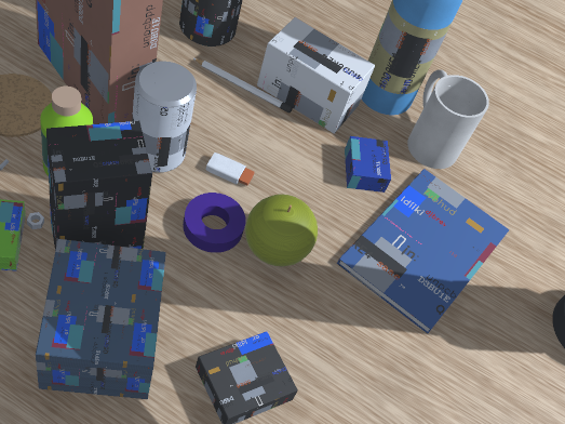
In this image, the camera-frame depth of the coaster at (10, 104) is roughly 0.977 m.
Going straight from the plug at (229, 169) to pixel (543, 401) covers 0.438 m.
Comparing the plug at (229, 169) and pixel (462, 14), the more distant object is pixel (462, 14).
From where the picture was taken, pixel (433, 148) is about 1.035 m away.
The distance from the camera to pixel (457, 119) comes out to 0.988 m.
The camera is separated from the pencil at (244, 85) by 1.067 m.
